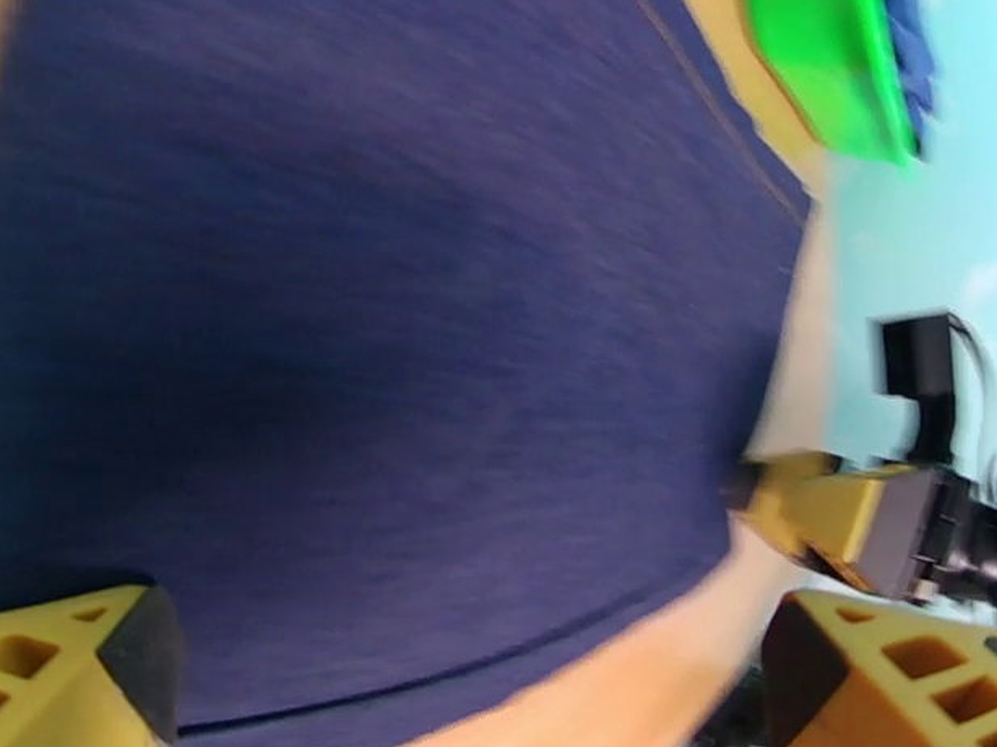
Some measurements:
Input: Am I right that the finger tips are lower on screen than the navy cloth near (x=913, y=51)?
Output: Yes.
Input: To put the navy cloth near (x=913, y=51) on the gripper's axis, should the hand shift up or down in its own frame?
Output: Go up.
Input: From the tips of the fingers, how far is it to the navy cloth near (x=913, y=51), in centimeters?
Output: About 44.4 centimeters from the navy cloth near (x=913, y=51).
